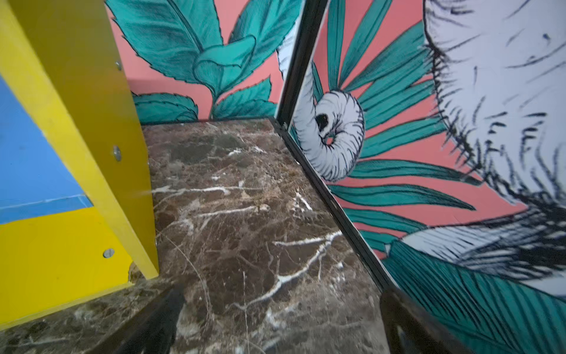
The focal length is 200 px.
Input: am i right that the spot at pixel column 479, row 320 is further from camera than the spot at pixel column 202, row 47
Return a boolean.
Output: false
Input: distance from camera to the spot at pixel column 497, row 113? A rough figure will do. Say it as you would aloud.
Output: two hundred two millimetres
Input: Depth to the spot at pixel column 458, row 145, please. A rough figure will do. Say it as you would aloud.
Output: two hundred thirty-four millimetres
